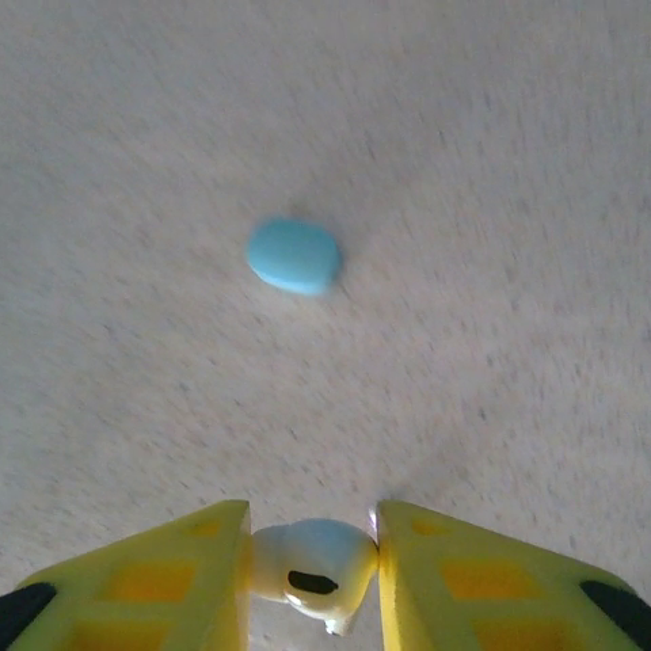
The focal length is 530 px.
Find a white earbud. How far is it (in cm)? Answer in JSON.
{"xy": [305, 567], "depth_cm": 8.5}
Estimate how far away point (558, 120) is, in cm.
32.8
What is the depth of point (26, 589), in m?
0.06
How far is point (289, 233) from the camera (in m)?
0.33
